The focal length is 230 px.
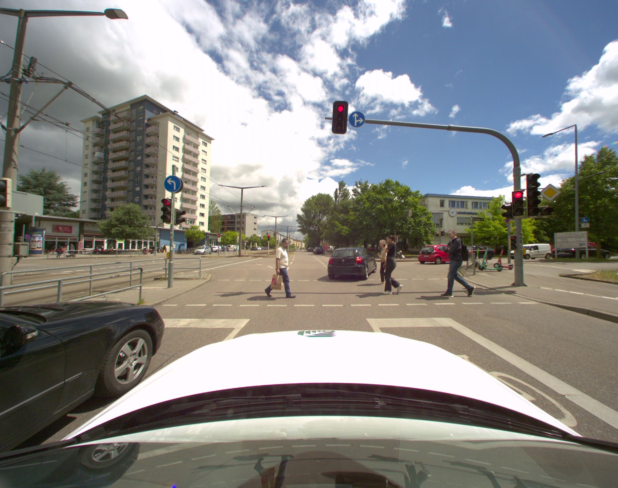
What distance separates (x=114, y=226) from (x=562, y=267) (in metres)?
56.5

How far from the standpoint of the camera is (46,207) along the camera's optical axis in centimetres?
566

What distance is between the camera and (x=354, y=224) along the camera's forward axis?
4235 centimetres

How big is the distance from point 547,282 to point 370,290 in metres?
6.62

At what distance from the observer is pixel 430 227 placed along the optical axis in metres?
39.9

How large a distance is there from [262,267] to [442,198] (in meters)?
37.2

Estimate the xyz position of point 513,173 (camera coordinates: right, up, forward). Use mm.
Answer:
(6769, 2318, 7820)

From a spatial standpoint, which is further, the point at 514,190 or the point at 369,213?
the point at 369,213

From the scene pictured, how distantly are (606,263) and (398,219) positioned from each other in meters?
20.9

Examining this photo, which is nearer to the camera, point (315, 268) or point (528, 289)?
point (528, 289)

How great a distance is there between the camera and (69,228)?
41.6m

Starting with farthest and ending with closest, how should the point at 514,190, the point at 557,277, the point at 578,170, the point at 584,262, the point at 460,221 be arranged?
1. the point at 460,221
2. the point at 578,170
3. the point at 584,262
4. the point at 557,277
5. the point at 514,190

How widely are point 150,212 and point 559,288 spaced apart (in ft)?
241

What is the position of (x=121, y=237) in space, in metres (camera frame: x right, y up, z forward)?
(-33.83, 0.95, 40.83)

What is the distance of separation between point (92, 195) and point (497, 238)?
339ft

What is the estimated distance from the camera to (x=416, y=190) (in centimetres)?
3583

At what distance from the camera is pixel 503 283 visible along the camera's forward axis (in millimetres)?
8028

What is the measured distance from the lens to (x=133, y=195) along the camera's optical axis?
62479 millimetres

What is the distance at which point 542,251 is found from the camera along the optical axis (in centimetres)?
2665

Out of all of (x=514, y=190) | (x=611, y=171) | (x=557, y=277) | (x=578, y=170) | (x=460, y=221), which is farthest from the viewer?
(x=460, y=221)

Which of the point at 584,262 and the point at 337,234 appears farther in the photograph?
the point at 337,234

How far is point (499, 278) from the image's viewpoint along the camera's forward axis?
30.3ft

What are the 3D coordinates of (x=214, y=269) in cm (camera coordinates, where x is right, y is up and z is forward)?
(-625, -168, 1459)
